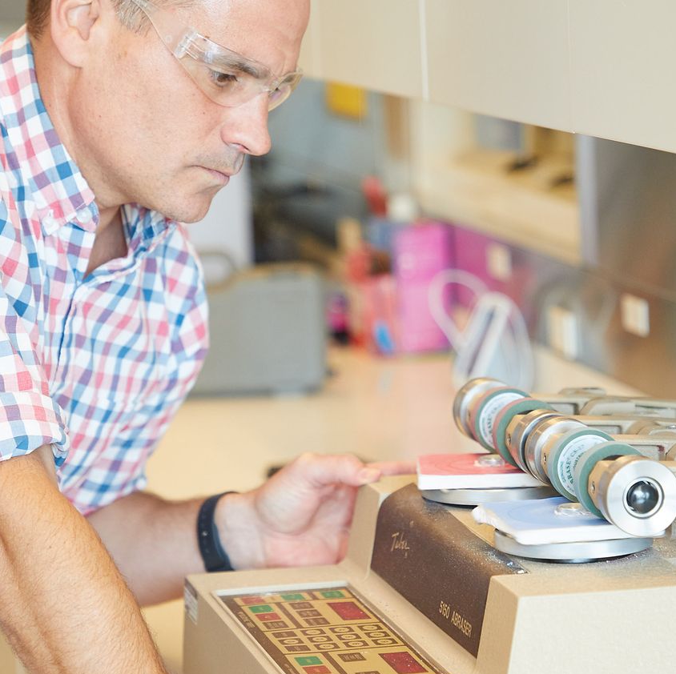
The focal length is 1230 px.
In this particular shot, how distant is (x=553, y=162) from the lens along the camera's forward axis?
8.94 ft

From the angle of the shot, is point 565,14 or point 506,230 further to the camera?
point 506,230

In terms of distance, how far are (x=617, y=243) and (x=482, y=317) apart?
24.1 inches

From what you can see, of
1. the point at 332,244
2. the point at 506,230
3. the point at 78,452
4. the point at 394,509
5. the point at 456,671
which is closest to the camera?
the point at 456,671

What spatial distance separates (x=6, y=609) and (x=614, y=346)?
1419mm

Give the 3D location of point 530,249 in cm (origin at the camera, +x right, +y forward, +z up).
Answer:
(41, 260, 19)

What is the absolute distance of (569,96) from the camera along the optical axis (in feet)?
3.53

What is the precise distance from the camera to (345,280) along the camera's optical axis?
3559mm

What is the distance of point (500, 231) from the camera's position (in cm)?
282

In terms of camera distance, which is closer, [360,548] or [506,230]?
[360,548]

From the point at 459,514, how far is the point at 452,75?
1.64 feet

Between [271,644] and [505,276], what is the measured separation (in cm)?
186

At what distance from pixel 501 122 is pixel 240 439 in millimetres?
1056

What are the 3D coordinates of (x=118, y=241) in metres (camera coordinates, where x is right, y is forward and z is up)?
(-0.25, 1.38, 0.11)

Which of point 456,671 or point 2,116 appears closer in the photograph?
point 456,671

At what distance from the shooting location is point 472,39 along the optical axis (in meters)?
1.25

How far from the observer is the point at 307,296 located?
2.91 meters

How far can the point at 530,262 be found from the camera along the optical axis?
8.55ft

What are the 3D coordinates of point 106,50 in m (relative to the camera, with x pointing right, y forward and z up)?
(-0.22, 1.16, 0.27)

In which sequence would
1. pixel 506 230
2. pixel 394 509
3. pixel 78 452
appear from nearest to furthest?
pixel 394 509, pixel 78 452, pixel 506 230

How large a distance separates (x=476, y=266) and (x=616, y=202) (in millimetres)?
865

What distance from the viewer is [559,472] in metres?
0.95

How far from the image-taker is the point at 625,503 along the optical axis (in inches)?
34.5
